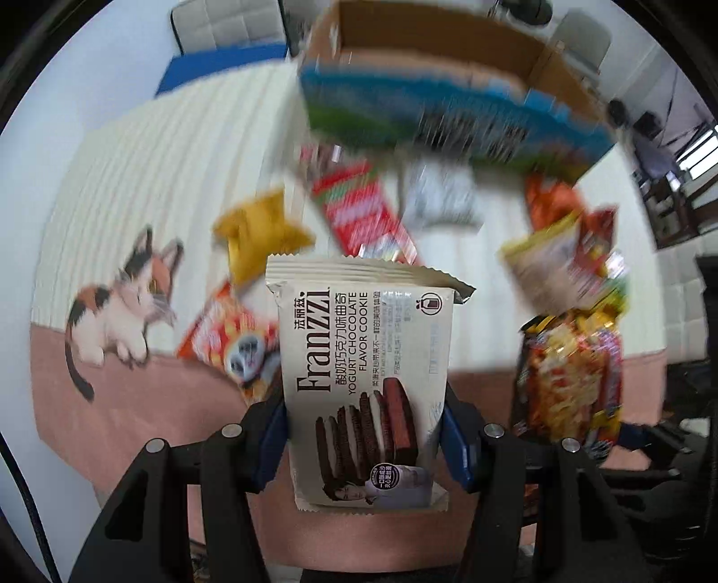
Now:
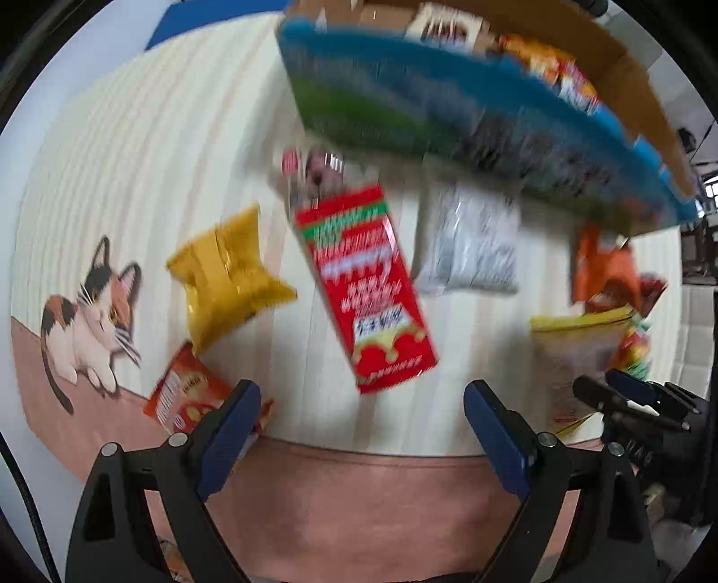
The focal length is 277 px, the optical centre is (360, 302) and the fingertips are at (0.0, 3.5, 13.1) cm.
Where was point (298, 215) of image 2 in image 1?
[314, 185]
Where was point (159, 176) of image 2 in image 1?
[200, 173]
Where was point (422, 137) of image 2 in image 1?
[390, 134]
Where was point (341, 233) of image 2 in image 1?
[345, 193]
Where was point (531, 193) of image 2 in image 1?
[478, 160]
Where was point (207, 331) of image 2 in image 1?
[247, 267]
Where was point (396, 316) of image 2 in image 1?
[391, 241]
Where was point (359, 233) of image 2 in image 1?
[356, 191]
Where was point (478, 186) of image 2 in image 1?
[436, 160]
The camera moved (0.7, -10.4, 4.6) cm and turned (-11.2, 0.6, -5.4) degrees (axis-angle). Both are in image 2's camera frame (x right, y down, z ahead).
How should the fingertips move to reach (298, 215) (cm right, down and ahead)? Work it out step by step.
In image 1: (314, 185)
Lens distortion: too large to triangulate
Depth: about 17.4 cm
Right of the camera: about -4.1 cm
Down from the camera: about -5.8 cm
Offset = (right, down, depth) - fingertips = (-4.1, -5.8, 17.4) - (0.0, 3.5, 13.1) = (-4.1, -9.3, 4.3) cm
Is that point where the fingertips would close? no
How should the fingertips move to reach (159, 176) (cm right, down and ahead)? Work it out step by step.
In image 1: (200, 173)
Lens distortion: too large to triangulate
Depth: about 17.9 cm
Right of the camera: about -17.9 cm
Down from the camera: about -11.2 cm
Offset = (right, down, depth) - fingertips = (-17.9, -11.2, 17.9) - (0.0, 3.5, 13.1) = (-17.9, -14.7, 4.8) cm
Is that point where the fingertips would close? no
